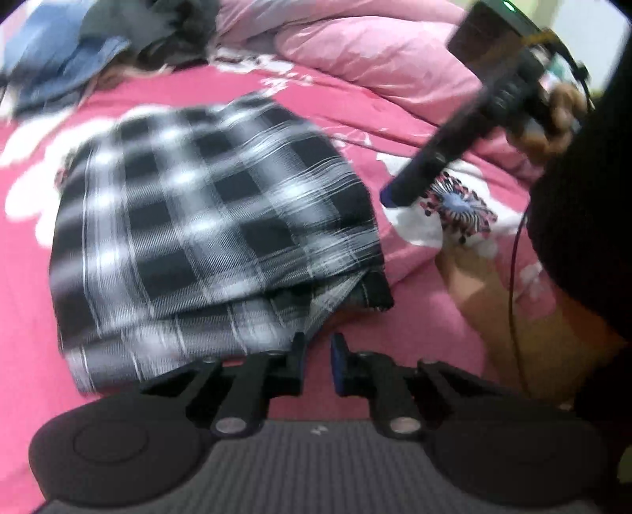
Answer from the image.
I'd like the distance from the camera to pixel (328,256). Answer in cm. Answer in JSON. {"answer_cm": 19.8}
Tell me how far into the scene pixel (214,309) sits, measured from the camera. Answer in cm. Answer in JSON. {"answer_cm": 17.2}
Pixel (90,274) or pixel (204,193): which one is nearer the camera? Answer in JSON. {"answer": "pixel (90,274)"}
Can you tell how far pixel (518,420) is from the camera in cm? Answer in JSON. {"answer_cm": 5.3}
